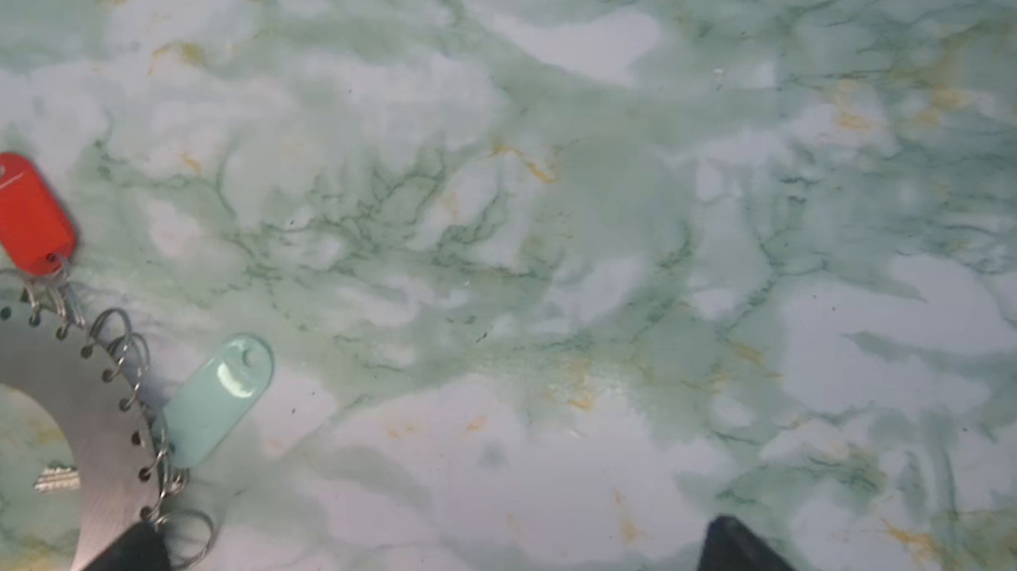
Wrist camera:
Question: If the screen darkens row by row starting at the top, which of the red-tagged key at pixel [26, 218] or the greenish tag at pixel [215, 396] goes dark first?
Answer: the red-tagged key

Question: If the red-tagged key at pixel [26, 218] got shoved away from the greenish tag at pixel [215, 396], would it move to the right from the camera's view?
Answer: no

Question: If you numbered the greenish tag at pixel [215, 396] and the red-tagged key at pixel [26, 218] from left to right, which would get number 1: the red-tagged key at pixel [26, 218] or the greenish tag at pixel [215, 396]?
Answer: the red-tagged key

